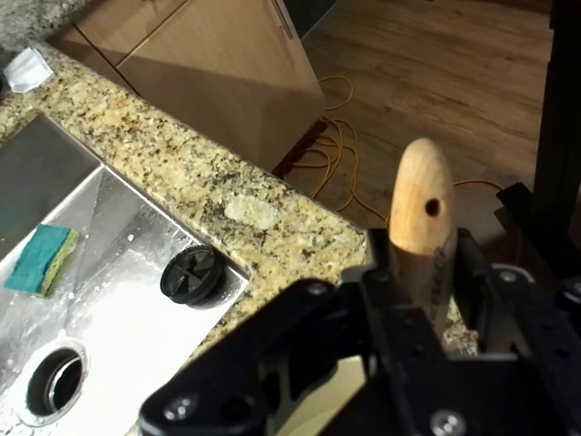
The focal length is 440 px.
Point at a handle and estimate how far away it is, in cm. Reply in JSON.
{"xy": [286, 28], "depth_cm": 125.8}
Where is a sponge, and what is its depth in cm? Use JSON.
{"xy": [49, 247], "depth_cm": 70.8}
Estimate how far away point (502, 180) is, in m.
1.339
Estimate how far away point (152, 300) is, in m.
0.630
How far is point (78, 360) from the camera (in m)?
0.631
